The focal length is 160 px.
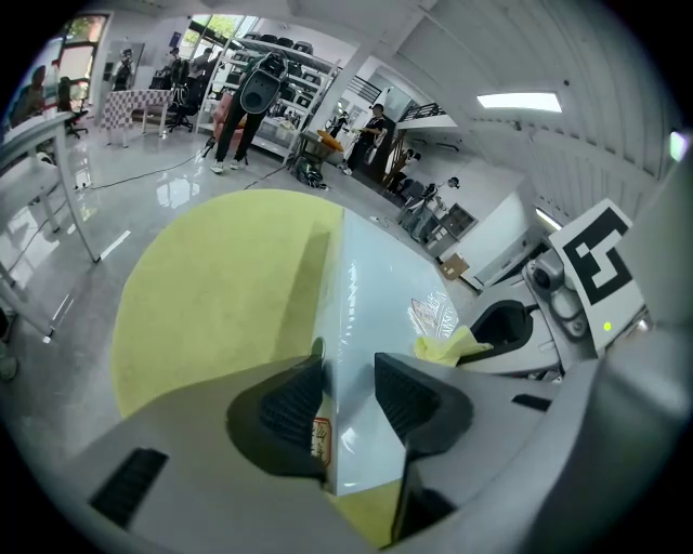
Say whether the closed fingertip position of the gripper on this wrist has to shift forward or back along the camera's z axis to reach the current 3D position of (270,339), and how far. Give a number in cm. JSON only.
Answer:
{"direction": "forward", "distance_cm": 2.3}

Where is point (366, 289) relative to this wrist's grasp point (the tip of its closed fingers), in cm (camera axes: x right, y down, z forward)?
(1.0, -4.2, 3.2)

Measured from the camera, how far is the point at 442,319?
0.166 meters

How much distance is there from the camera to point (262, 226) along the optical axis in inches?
8.34

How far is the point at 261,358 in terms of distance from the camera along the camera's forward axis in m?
0.118

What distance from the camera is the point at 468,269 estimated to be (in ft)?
12.057

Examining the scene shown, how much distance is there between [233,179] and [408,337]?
216.6 centimetres

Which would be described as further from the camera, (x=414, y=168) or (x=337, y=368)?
(x=414, y=168)

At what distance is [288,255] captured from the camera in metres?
0.208

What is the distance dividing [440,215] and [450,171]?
150.9 centimetres

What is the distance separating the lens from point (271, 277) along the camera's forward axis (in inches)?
6.81

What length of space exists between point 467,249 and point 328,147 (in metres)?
3.541

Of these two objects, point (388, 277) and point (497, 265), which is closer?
point (388, 277)

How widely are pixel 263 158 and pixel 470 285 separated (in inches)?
226.39

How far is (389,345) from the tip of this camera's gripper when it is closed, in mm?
29

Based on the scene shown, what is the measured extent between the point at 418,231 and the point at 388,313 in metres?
4.005

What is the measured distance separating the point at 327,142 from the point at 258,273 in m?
3.135

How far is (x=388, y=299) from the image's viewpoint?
0.146 metres

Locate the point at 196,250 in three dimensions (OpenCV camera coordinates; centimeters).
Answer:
(-15.6, -2.7, 13.5)

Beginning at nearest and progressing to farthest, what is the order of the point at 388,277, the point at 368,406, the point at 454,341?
the point at 368,406
the point at 454,341
the point at 388,277

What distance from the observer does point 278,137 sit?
2423 millimetres

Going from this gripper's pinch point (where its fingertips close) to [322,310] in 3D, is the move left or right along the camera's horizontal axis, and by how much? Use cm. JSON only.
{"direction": "left", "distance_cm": 3.2}

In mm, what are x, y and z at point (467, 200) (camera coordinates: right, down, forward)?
(2846, -1792, 3123)

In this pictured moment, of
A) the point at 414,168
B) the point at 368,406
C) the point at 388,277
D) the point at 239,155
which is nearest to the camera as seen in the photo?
the point at 368,406

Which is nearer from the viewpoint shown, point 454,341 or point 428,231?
point 454,341

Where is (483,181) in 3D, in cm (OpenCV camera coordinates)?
(317.9, -221.7, 279.5)

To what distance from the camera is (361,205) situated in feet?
9.984
